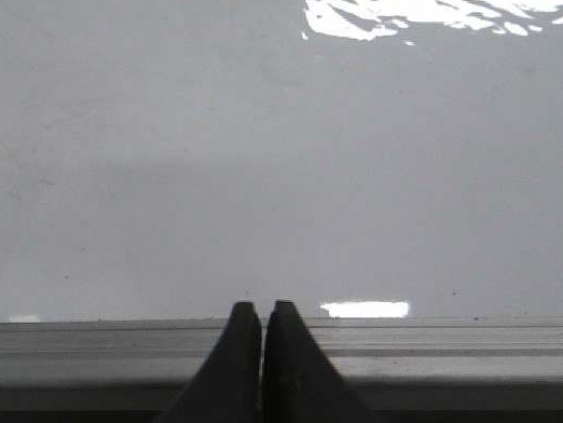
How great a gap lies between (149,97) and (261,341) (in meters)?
0.12

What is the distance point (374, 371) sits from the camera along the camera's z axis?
0.546 ft

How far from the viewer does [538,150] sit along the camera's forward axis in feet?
0.58

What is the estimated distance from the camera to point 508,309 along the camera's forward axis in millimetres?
172

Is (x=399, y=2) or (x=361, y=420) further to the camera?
(x=399, y=2)

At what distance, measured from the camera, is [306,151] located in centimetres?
18.0

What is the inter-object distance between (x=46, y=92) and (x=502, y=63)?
157 millimetres

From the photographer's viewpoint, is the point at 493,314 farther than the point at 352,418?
Yes

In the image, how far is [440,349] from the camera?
170 millimetres

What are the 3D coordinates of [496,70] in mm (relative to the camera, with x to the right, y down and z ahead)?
(71, -47, 179)

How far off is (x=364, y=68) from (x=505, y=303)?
0.292 ft

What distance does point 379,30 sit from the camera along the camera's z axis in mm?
182

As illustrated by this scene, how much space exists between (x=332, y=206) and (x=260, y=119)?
0.04m

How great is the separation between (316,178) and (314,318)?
1.82 inches

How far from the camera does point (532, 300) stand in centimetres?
17.2

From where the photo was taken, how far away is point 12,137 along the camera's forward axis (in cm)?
18.5

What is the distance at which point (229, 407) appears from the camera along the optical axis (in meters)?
0.07

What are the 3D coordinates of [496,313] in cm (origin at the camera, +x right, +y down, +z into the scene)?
(6.7, 3.2, 17.3)

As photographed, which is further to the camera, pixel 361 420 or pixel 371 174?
pixel 371 174

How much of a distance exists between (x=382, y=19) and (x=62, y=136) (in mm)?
119

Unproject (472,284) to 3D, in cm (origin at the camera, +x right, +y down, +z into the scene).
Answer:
(6.1, 2.3, 17.4)
